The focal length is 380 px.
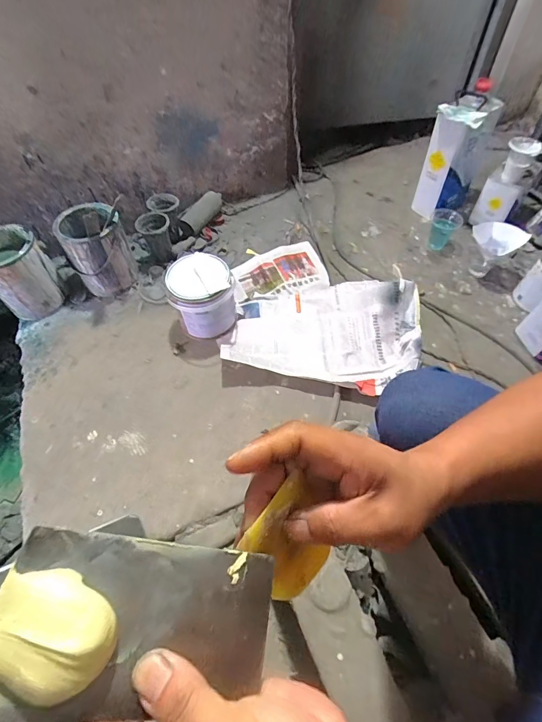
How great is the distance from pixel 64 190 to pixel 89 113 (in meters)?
0.222

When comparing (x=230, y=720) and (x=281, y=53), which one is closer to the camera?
(x=230, y=720)

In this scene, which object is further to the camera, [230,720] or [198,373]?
[198,373]

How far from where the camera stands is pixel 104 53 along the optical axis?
879 millimetres

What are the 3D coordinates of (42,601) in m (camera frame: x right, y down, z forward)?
(-0.100, 0.105, 0.165)

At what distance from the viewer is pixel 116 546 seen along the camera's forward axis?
0.190 m

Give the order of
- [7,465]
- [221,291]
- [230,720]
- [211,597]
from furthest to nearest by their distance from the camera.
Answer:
[7,465]
[221,291]
[211,597]
[230,720]

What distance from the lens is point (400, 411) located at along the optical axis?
380 mm

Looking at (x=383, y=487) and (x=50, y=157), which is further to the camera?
(x=50, y=157)

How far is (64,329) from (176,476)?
1.806 feet

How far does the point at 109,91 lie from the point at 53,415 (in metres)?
0.805

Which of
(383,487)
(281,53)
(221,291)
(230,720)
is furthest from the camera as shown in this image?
(281,53)

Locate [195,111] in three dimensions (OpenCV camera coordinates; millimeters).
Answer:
(-211, -694, 1049)

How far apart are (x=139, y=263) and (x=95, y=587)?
1105 millimetres

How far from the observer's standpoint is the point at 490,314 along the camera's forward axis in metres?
1.026

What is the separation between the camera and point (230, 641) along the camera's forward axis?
0.646 ft

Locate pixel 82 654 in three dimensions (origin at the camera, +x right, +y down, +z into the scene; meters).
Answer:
(-0.080, 0.124, 0.159)

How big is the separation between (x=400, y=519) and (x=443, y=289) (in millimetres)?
994

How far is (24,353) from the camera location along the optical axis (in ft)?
3.326

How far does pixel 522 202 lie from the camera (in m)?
1.233

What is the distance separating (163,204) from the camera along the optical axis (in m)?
1.137

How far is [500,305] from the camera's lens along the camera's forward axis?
104.2 cm

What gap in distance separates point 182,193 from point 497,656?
1.330m
